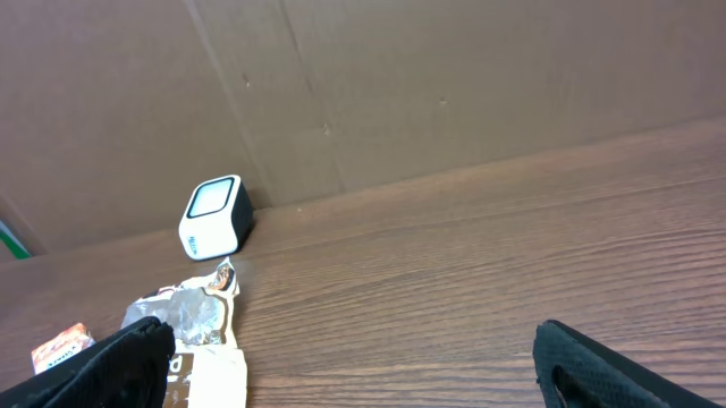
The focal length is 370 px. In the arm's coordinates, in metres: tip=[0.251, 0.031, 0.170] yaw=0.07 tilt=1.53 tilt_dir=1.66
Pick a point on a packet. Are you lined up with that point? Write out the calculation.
Packet: pixel (193, 305)
Where the gripper would land, going straight down: below the image
Error right in the image ≈ -0.234 m
Error up in the image ≈ 0.235 m
Image right, in the arm's axes = (cos(yaw), sin(yaw)) = (cos(0.07), sin(0.07)) = (0.998, 0.070)
Image up, in the arm's axes = (-sin(yaw), cos(yaw)) = (-0.070, 0.998)
Move = error right × image right + error up × image up = -0.234 × (0.998, 0.070) + 0.235 × (-0.070, 0.998) = (-0.250, 0.218) m
New position = tip + move = (0.251, 0.031) + (-0.250, 0.218) = (0.001, 0.249) m
Length of the move = √((-0.250)² + 0.218²) = 0.332 m
Lined up (within 0.02 m)? 0.332 ≥ 0.02, so no
